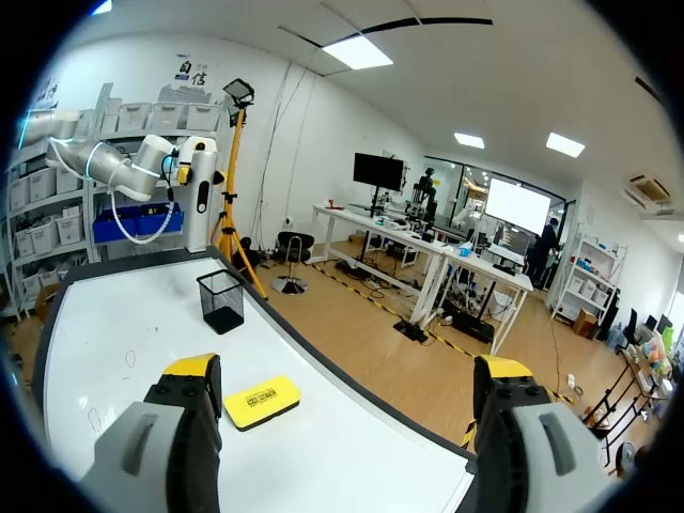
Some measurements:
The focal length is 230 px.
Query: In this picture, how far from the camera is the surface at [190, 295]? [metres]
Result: The surface at [190, 295] sits about 0.459 metres away.
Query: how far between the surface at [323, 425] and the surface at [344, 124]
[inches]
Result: roughly 145.9 inches
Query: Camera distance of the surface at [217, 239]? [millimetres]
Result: Roughly 2046 millimetres.
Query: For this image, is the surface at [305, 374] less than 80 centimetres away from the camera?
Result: Yes
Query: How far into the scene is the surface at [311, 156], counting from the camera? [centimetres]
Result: The surface at [311, 156] sits about 288.9 centimetres away.
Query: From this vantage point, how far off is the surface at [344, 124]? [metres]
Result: About 3.084 metres from the camera.
